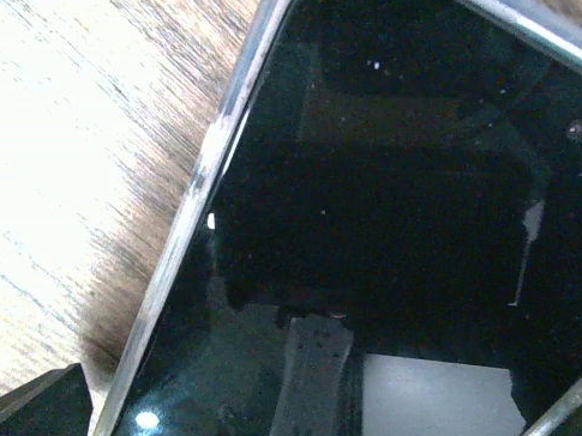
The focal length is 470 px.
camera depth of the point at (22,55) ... 3.1 inches
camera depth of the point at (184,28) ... 2.9 inches
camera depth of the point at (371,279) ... 3.2 inches
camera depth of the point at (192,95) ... 3.0 inches
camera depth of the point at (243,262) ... 3.3 inches
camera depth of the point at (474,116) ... 2.7 inches
